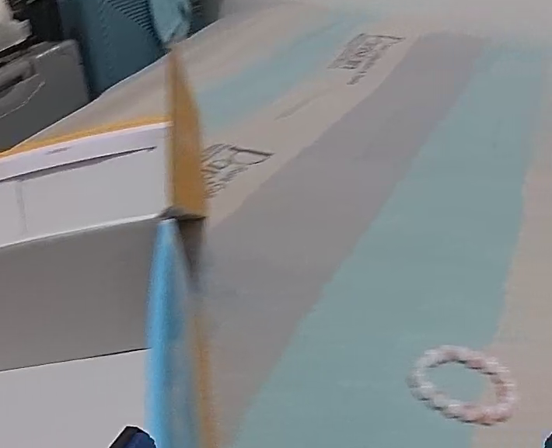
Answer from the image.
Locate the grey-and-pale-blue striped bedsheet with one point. (x=380, y=230)
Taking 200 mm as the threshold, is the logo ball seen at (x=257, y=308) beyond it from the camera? not in the image
